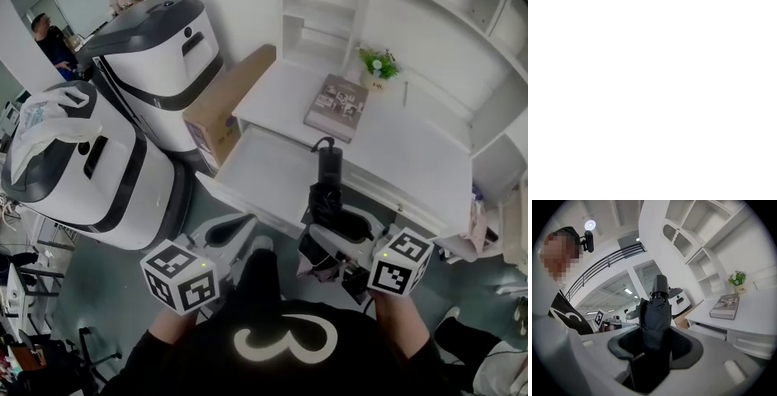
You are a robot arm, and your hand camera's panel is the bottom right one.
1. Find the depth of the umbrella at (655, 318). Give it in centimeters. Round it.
9 centimeters
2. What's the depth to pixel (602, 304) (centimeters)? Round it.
335 centimeters
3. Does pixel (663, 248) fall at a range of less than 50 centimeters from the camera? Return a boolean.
false
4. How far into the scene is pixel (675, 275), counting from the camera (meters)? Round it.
1.28 meters
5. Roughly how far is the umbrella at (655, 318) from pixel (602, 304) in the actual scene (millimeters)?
5009 millimeters
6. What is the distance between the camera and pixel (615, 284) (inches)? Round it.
95 inches
